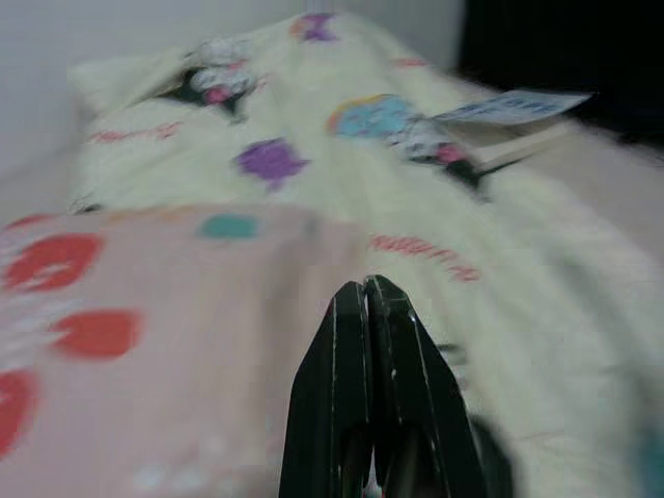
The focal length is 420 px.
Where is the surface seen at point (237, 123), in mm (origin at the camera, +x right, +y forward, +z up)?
(-158, 687, 198)

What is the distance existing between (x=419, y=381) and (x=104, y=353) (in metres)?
0.281

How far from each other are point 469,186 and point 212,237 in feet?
1.128

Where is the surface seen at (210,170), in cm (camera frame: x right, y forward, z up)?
(-18.0, 61.2, 10.9)

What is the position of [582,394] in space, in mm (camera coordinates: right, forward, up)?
(222, 380, -133)

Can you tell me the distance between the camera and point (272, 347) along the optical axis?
32.8 cm

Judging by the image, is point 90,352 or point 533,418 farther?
point 533,418

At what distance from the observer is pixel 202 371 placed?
0.290 metres

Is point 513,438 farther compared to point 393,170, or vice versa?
point 393,170

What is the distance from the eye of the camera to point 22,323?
1.018ft

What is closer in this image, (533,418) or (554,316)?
(533,418)

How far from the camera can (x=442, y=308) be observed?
438mm

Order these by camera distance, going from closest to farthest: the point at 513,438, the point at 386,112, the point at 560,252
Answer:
1. the point at 513,438
2. the point at 560,252
3. the point at 386,112

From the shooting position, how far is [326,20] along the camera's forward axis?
83.4 cm

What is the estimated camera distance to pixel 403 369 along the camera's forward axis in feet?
0.243

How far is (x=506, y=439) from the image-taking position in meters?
0.357

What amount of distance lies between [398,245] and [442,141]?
0.706ft

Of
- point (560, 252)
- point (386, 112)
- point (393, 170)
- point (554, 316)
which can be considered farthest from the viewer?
point (386, 112)

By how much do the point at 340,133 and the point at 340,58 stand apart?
8.64 inches

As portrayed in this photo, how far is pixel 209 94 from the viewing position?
75.6 centimetres

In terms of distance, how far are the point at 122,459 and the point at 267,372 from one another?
0.337 ft

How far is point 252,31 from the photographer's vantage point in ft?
2.755

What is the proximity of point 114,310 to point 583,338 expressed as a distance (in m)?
0.416
